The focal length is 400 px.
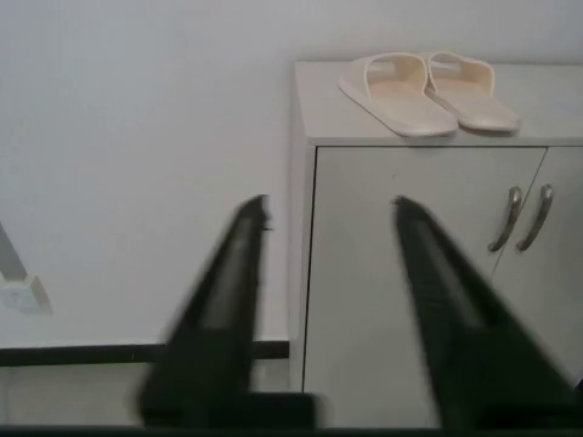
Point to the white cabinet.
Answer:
(400, 279)

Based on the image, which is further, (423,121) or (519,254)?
(519,254)

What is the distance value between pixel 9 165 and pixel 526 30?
791mm

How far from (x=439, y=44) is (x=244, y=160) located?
33.0cm

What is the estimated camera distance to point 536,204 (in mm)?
401

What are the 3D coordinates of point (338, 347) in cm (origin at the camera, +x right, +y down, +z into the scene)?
(6.2, 17.4, 52.1)

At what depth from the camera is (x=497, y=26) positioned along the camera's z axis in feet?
1.798

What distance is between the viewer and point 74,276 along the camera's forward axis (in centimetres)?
72.4

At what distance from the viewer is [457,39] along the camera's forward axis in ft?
1.811

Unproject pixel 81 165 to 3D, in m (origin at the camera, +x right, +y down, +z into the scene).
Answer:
(-0.322, -0.081, 0.605)

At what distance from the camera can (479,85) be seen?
1.378ft

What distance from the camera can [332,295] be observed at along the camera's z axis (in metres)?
0.454

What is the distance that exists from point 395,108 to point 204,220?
1.355ft

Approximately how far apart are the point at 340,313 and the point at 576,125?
32.2 centimetres

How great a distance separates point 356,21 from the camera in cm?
52.9

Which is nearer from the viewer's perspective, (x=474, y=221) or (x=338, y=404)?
(x=474, y=221)

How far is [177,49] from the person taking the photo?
528 millimetres

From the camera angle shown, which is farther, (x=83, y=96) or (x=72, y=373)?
(x=72, y=373)
